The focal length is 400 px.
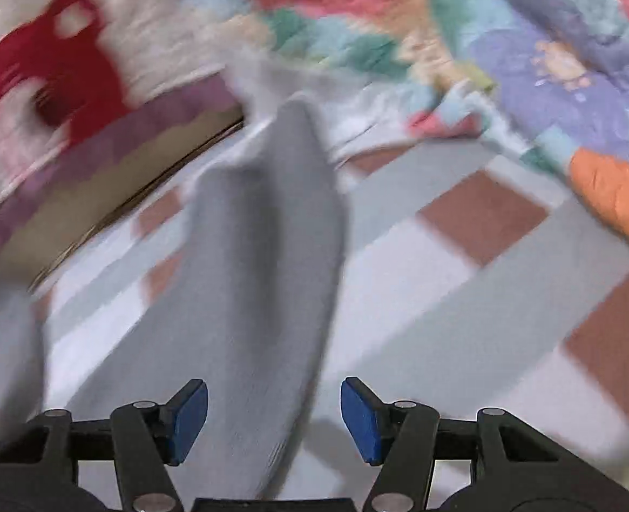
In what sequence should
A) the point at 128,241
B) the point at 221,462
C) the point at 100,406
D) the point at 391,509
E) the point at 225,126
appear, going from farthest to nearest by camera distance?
the point at 225,126
the point at 128,241
the point at 100,406
the point at 221,462
the point at 391,509

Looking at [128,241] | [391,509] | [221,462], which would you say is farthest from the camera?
[128,241]

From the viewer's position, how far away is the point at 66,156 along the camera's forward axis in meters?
0.433

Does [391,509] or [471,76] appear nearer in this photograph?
[391,509]

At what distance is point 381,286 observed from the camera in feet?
0.734

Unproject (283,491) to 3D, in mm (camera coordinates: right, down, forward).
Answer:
(-12, 106, 158)

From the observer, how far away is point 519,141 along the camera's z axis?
0.262 meters

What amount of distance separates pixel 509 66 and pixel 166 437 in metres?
0.345

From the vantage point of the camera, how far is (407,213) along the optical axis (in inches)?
10.13

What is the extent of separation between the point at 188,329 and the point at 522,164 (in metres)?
0.258

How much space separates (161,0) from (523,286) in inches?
18.79

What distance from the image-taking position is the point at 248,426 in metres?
0.188

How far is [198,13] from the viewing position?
0.407 metres

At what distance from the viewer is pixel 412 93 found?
0.340 m

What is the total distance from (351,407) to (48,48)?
0.503m

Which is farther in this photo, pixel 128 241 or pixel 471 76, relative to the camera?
pixel 128 241

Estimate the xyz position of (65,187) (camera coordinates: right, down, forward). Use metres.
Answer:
(-0.328, -0.100, 0.454)

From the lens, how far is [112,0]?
1.183ft

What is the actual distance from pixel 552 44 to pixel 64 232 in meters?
0.601

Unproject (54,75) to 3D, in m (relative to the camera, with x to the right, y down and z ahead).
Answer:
(-0.306, -0.231, 0.375)

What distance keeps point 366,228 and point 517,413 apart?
0.151m

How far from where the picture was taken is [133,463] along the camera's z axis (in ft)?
0.200

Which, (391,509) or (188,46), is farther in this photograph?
(188,46)
